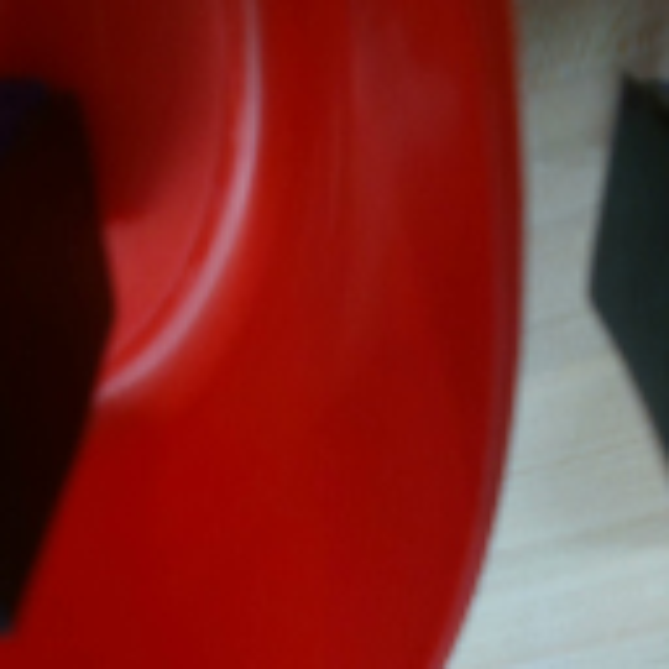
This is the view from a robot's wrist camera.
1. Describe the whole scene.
A smooth, glossy red object with a curved rim, which looks like a bowl or dish, fills most of the view. It rests on a light, wood-like surface, and dark gripper fingers show at the left and right edges. The picture is close up and rather blurry.
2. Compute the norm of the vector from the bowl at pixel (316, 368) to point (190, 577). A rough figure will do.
Around 27 millimetres
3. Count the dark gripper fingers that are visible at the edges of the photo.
There are two dark gripper fingers, one on the left and one on the right.
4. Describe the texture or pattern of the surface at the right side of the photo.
It is a pale surface with faint streaks like wood grain.
